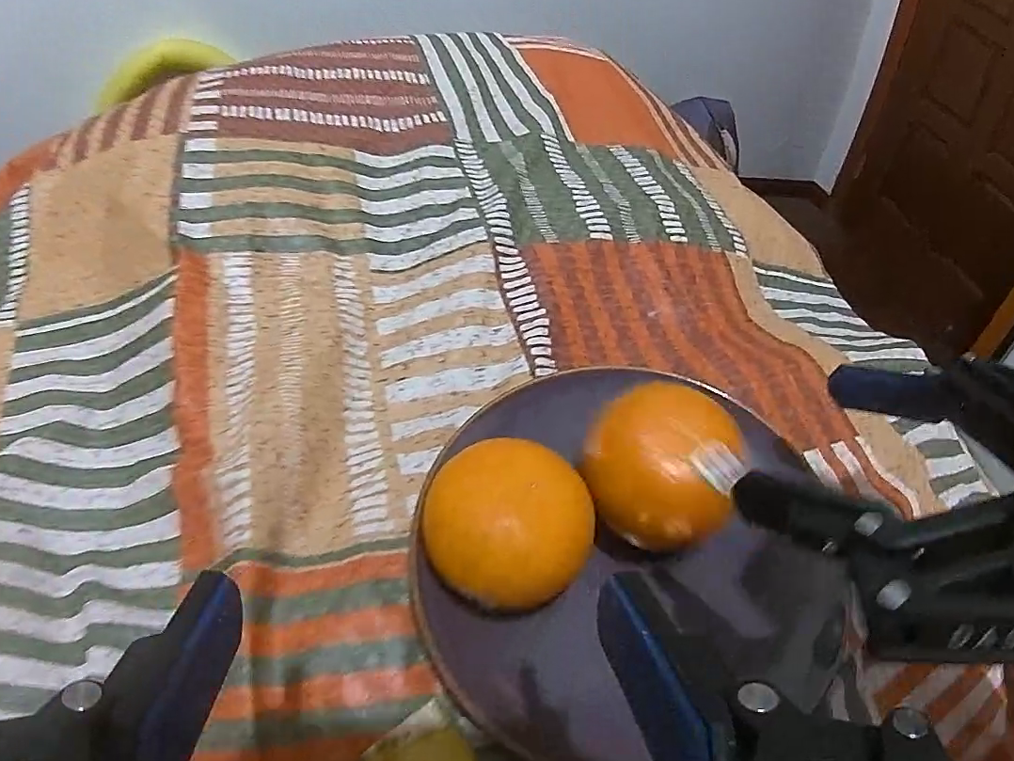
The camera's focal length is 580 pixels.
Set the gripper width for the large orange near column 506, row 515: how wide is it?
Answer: Approximately 6 cm
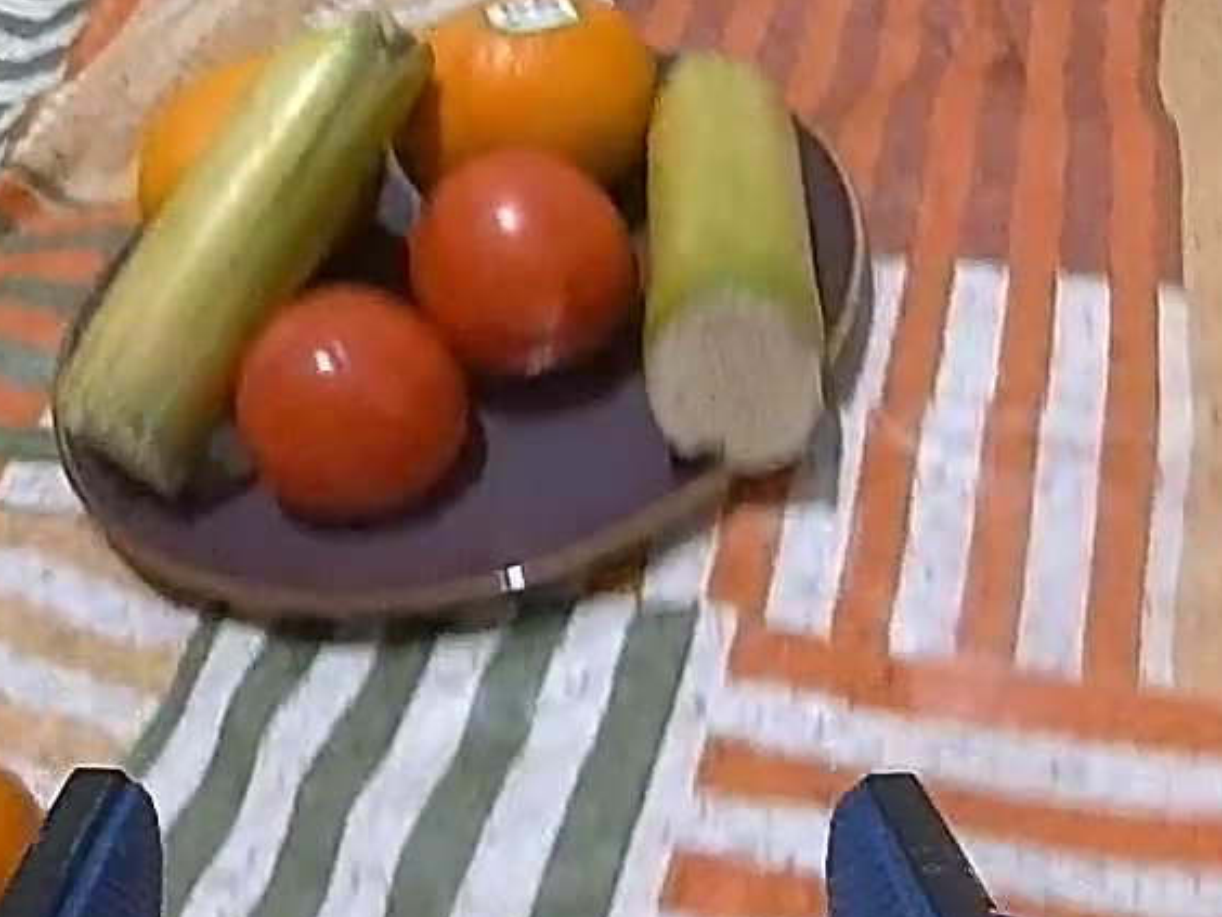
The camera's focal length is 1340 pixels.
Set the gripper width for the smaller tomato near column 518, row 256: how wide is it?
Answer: Approximately 4 cm
